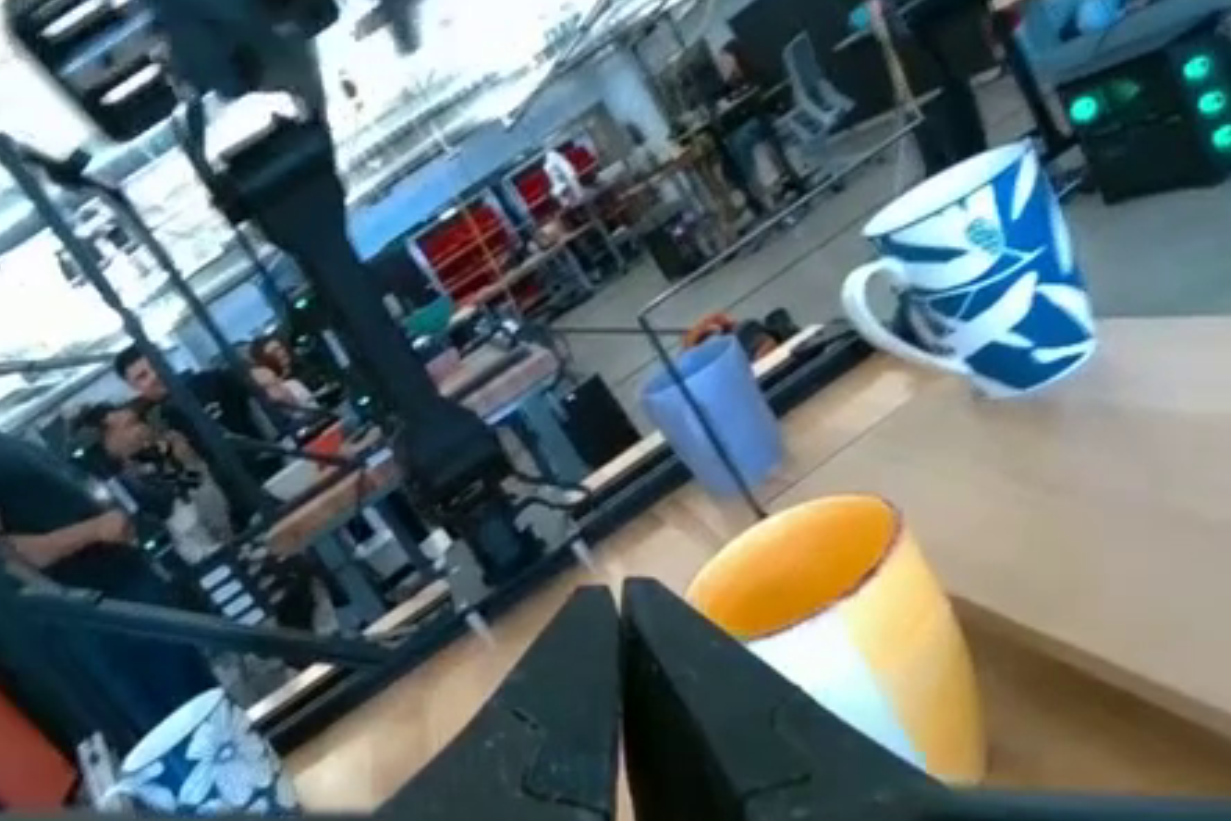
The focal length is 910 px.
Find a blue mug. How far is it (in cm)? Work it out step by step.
Pixel: (966, 237)
Edges: (921, 183), (1006, 394)
Apparent size = √((1006 - 921)² + (394 - 183)²) = 227 px
Actual size ≈ 11.9 cm
Depth = focal length · actual size / apparent size = 910 · 11.9 / 227 = 47.7 cm
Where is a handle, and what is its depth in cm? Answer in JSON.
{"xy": [888, 336], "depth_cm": 46.5}
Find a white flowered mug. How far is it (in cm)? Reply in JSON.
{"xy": [203, 766], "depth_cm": 58.7}
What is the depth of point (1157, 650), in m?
0.275
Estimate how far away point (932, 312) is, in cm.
46.6
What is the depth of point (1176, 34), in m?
3.042
